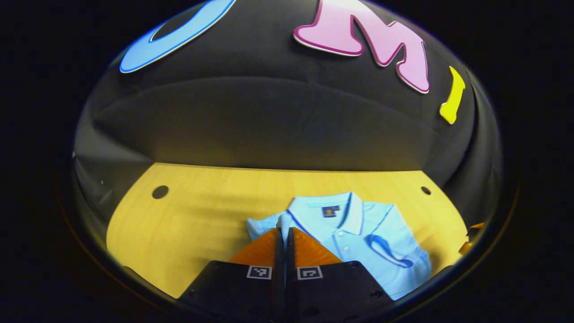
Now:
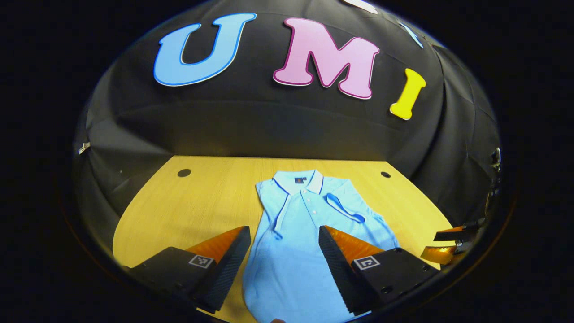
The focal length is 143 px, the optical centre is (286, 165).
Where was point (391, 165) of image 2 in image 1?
[428, 177]
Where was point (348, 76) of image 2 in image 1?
[405, 59]
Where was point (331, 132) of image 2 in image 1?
[378, 136]
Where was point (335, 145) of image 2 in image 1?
[377, 153]
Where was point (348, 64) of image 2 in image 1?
[403, 44]
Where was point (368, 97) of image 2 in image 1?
[426, 91]
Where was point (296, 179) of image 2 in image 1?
[324, 210]
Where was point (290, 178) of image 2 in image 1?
[315, 208]
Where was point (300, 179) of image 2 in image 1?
[330, 209]
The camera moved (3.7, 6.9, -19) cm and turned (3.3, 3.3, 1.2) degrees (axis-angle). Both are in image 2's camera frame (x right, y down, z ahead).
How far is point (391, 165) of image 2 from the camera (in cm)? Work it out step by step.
Same point in image 1: (428, 177)
Lens distortion: too large to triangulate
Estimated depth ~ 64.1 cm
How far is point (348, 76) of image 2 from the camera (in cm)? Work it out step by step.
Same point in image 1: (405, 59)
Lens distortion: too large to triangulate
Estimated depth ~ 33.9 cm
